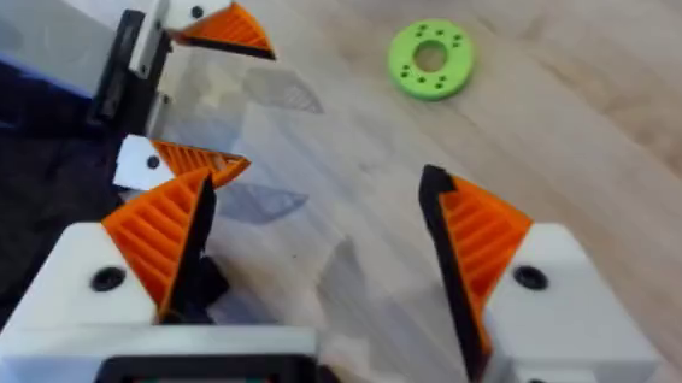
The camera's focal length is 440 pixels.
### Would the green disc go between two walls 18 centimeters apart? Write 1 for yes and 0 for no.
1

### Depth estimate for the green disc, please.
Around 46.5 centimeters.

